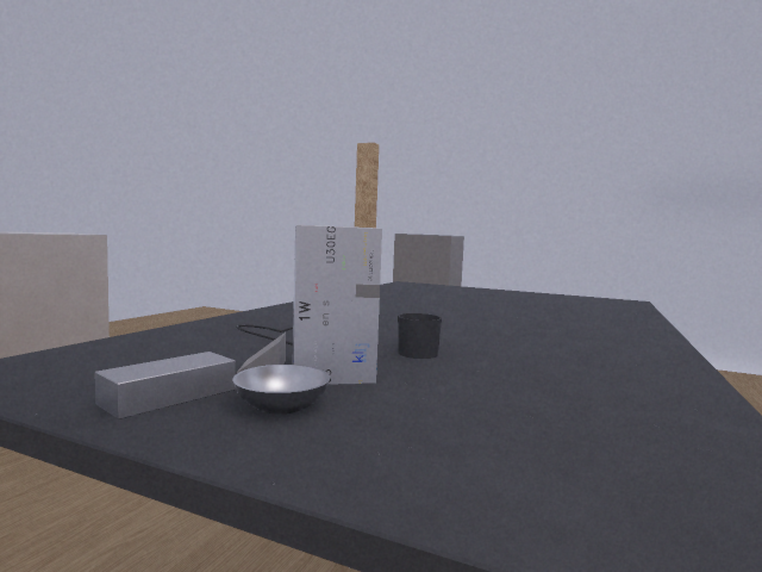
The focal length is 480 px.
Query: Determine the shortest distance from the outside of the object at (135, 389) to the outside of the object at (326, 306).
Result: 6.5 centimetres
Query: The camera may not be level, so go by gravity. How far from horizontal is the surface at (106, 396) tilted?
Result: 90°
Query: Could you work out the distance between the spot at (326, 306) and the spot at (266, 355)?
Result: 11.2 centimetres
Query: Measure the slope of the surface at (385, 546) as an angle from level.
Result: 90°
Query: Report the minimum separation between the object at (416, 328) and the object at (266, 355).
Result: 17.0 centimetres
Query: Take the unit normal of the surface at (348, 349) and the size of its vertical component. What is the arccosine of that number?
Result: 90°
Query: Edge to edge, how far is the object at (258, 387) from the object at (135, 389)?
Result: 2.8 centimetres
